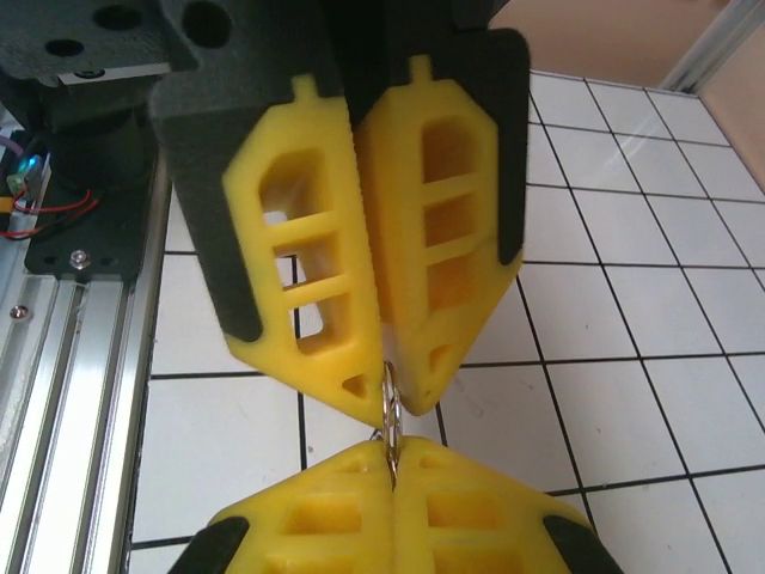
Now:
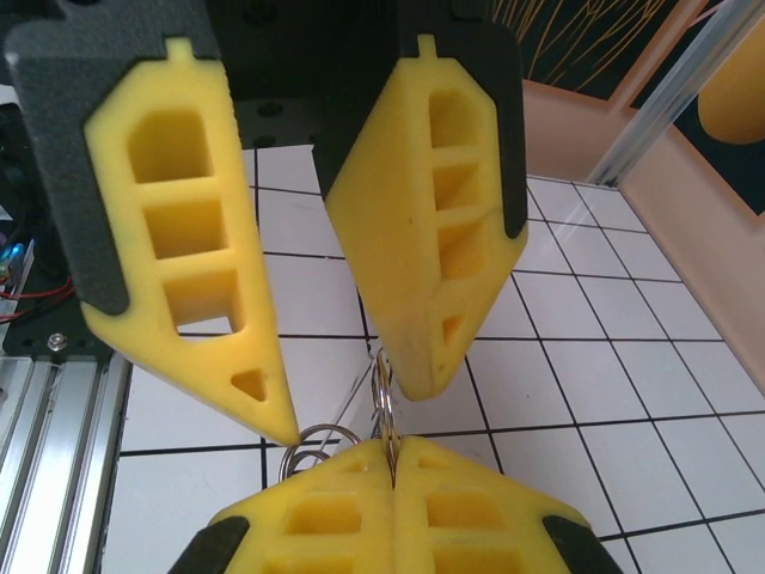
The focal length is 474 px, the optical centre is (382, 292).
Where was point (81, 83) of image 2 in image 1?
moved
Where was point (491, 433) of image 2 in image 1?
[546, 365]
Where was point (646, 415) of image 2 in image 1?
[719, 350]
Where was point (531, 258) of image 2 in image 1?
[593, 175]
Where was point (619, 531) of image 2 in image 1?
[684, 472]
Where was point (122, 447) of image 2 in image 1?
[153, 371]
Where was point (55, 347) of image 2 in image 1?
[78, 265]
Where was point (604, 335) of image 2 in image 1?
[675, 261]
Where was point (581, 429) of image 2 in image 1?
[645, 363]
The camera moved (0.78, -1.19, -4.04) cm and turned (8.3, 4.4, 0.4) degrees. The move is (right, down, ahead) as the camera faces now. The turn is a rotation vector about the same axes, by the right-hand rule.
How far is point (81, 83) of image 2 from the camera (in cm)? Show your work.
Match in image 1: it moved, so can't triangulate
Depth by eye ≈ 6.2 cm
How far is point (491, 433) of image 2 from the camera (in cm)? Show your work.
Match in image 1: (546, 365)
Lens distortion: small
With the camera's turn undone = (546, 365) rotated by (-8.3, -4.4, -0.4) degrees = (512, 434)
Shift in x = 512 − 491 = 21 px
Pixels from centre = 512 − 382 = 130 px
Depth = (focal length × move right − pixels from centre × move ahead) / shift = (474 × 0.78 − 130 × (-4.04)) / 21 = (369.72 − (-525.2)) / 21 = 894.92 / 21 = 42.6 cm
